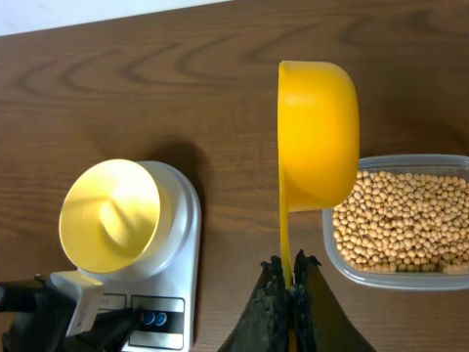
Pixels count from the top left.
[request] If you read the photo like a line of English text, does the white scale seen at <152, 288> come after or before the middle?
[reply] before
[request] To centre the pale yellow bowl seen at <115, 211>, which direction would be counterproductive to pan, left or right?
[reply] right
